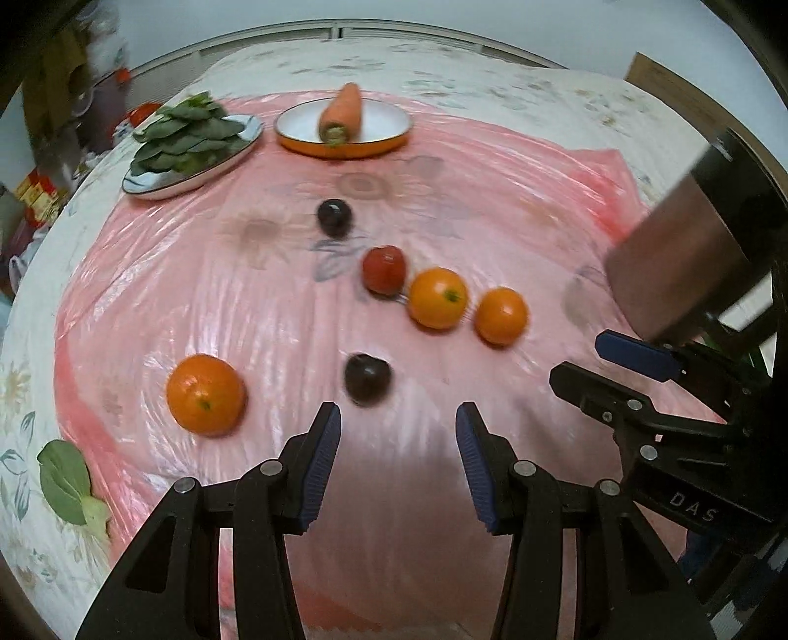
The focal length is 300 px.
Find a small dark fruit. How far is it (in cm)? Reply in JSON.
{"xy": [368, 376], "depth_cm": 15.4}
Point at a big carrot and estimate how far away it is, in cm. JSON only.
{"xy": [340, 121], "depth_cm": 25.0}
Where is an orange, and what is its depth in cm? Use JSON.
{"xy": [206, 392], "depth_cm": 12.7}
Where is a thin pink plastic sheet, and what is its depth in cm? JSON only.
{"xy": [228, 270], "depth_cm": 18.7}
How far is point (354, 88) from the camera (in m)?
0.315
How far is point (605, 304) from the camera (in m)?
0.234
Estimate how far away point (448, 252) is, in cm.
22.4
